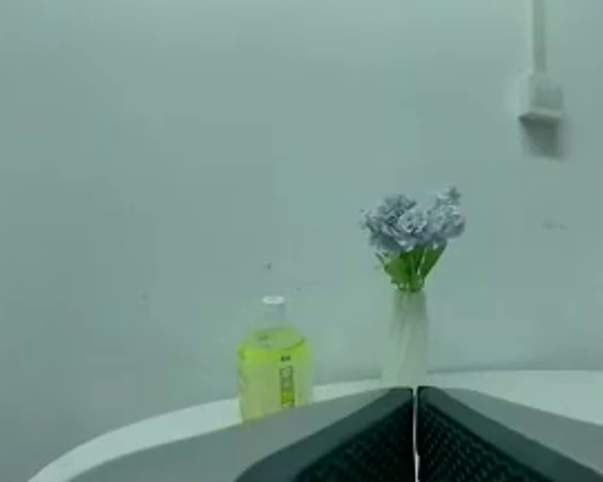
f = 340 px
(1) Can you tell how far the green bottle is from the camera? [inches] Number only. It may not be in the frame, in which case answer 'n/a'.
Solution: 17.9
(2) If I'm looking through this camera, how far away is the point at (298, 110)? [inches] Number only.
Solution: 24.4
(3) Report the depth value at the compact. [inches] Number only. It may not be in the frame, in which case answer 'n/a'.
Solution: n/a
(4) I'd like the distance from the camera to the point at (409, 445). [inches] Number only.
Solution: 3.7
